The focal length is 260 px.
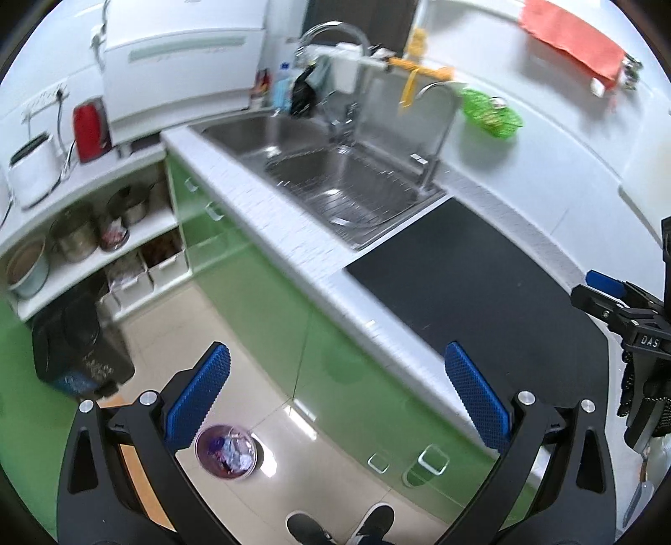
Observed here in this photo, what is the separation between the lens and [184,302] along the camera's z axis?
45.93 inches

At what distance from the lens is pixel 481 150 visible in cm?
55.4

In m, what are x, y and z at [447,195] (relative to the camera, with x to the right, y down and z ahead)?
(0.299, -0.204, 0.623)

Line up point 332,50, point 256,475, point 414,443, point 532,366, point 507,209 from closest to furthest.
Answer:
point 532,366, point 414,443, point 507,209, point 332,50, point 256,475

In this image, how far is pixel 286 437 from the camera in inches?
34.00

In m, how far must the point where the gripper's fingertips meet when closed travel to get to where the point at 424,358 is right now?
0.217

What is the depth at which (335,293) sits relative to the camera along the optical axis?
342 mm

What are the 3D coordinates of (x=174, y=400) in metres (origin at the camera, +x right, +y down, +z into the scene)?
(-0.053, 0.043, 0.065)

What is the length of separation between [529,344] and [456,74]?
66.2 centimetres

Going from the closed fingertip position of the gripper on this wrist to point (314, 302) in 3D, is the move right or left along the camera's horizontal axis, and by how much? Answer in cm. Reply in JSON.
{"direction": "left", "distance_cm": 2.9}

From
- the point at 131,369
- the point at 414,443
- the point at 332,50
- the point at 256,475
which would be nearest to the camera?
the point at 414,443

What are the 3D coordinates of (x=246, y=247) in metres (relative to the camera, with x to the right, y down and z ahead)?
(-0.172, -0.045, 0.477)

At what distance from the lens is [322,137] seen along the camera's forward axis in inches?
30.59

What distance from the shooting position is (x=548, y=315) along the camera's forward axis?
15.75 inches

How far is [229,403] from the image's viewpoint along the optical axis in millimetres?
906

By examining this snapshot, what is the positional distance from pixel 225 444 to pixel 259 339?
43.3cm

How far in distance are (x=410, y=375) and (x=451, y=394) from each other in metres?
0.061

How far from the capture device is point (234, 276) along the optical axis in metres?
0.640

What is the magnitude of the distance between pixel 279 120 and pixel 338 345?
0.862 metres

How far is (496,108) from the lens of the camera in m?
0.446

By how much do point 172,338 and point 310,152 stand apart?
3.379ft

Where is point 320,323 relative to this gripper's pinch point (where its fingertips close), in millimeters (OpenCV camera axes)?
(-23, 48, 275)

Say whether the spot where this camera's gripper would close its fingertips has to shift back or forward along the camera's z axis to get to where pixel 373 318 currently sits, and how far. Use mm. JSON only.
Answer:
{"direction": "forward", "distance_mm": 196}

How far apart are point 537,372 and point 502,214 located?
444 millimetres

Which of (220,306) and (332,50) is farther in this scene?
(220,306)

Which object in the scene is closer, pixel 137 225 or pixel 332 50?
pixel 332 50
